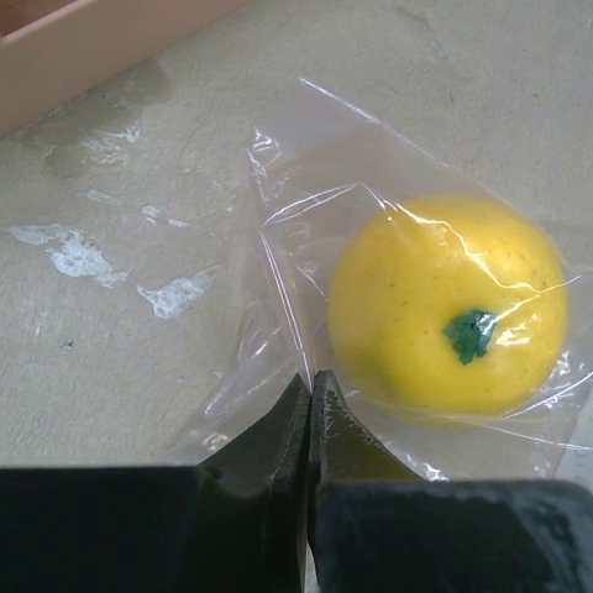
**Question:** What width must the gripper clear to close on the yellow fruit in inches? Number only.
**Answer:** 2.9

**Question:** How far does the yellow fruit lie from the point of view of this shot in inches? Number only.
**Answer:** 5.3

